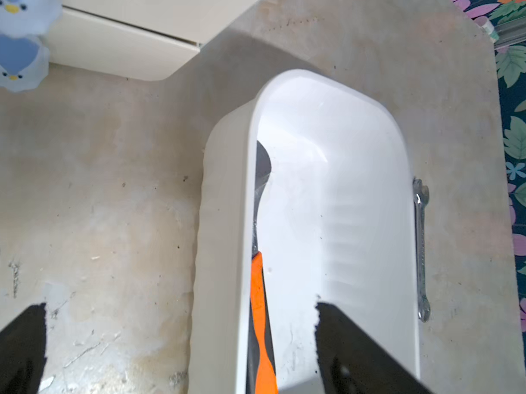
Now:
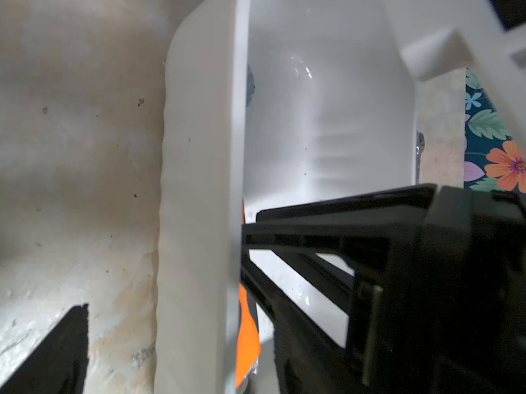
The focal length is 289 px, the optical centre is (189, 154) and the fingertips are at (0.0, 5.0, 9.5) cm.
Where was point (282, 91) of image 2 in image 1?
[299, 169]
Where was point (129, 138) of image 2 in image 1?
[176, 203]
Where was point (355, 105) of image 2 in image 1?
[359, 183]
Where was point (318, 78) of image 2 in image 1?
[331, 160]
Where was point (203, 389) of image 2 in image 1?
out of view
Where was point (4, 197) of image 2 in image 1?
[95, 242]
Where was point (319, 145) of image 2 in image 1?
[332, 213]
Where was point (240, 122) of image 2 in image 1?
[251, 204]
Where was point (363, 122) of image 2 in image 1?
[366, 197]
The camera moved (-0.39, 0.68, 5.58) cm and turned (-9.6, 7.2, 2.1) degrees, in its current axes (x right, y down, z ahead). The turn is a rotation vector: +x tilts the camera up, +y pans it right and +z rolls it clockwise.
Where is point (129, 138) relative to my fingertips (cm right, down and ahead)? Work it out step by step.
In image 1: (176, 203)
Lens distortion: small, but non-square pixels can throw off triangulation
Depth ≈ 13.9 cm
Right of the camera = (x − centre x) × depth ÷ focal length = (129 − 189) × 13.9 ÷ 289 = -2.9 cm
Down from the camera = (y − centre y) × depth ÷ focal length = (138 − 154) × 13.9 ÷ 289 = -0.8 cm
From the fingertips = (right, down, depth) − fingertips = (-2.9, -0.8, 13.9) − (0.0, 5.0, 9.5) = (-2.9, -5.8, 4.4) cm
Would closing now pinch that exact spot? no
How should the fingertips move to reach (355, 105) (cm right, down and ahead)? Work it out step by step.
In image 1: (359, 183)
Lens distortion: small
With the camera's turn undone = (359, 183) rotated by (9.6, -7.2, -2.1) degrees = (313, 129)
Disparity in x = 313 − 355 = -42 px
Pixels from centre = 313 − 189 = 124 px
Depth = (focal length × move right − pixels from centre × move ahead) ÷ disparity = (289 × (-0.39) − 124 × 5.58) ÷ (-42) = (-112.71 − 691.92) ÷ (-42) = -804.63 ÷ (-42) = 19.2 cm
Right of the camera ≈ 11.1 cm
Down from the camera ≈ -3.1 cm
From the fingertips = (right, down, depth) − fingertips = (11.1, -3.1, 19.2) − (0.0, 5.0, 9.5) = (11.1, -8.1, 9.7) cm
Would closing now pinch that exact spot? no
